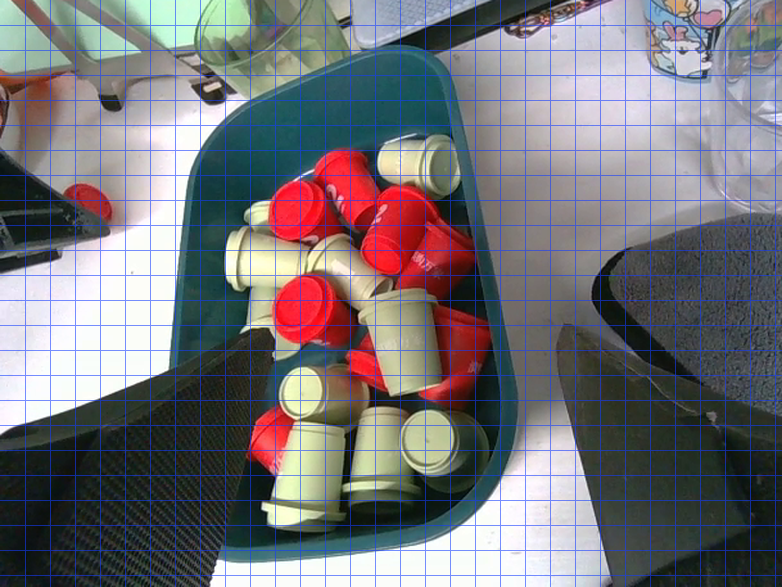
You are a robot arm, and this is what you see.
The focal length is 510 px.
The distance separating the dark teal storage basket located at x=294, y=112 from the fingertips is 21 centimeters.
